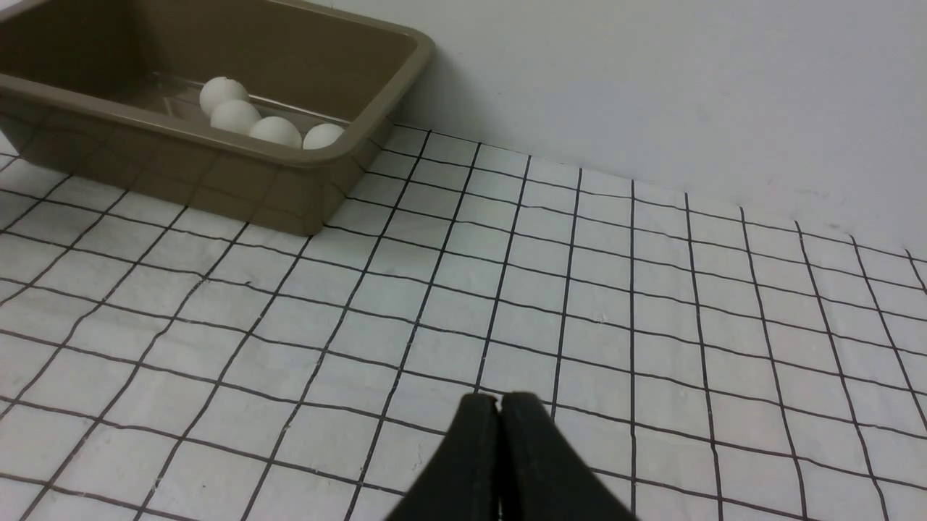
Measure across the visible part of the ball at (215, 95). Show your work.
Physical size ≈ 3.7 cm
Endpoints: (200, 102), (241, 84)
Size in pixels = √((241 - 200)² + (102 - 84)²) = 45 px
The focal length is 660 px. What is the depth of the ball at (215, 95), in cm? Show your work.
Depth = focal length · physical size / size in pixels = 660 · 3.7 / 45 = 54.3 cm
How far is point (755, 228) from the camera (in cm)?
56.7
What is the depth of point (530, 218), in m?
0.536
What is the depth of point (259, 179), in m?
0.437
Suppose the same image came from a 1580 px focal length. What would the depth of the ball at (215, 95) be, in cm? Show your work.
Depth = focal length · physical size / size in pixels = 1580 · 3.7 / 45 = 129.9 cm
